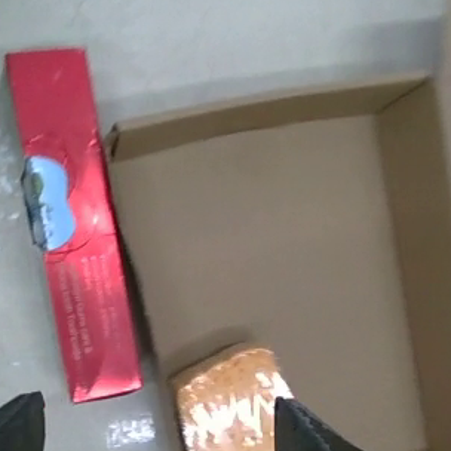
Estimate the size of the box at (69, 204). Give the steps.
True size ~ 18.1 cm
Edges: (43, 51), (102, 396)
Size in pixels = sqrt((102 - 43)**2 + (396 - 51)**2) = 350 px
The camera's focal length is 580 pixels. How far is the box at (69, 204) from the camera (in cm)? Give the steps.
Distance from the camera = focal length * true size / size in pixels = 580 * 18.1 / 350 = 30.0 cm
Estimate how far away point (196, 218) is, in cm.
36.1
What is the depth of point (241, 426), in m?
0.341
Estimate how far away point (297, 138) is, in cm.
37.0
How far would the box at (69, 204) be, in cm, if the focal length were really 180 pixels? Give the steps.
Distance from the camera = focal length * true size / size in pixels = 180 * 18.1 / 350 = 9.3 cm
